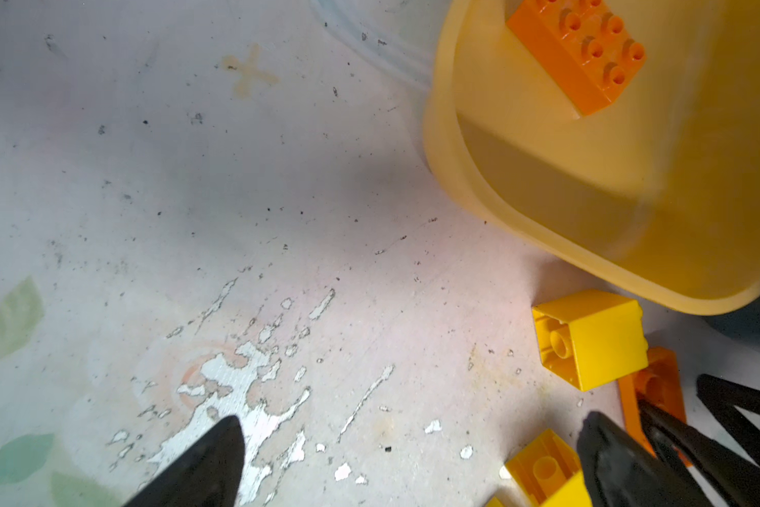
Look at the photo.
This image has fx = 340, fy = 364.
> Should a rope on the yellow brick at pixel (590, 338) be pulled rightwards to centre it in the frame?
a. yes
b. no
b. no
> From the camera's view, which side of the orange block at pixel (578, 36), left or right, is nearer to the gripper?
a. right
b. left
b. left
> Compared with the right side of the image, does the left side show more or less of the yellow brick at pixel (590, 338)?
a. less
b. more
a. less
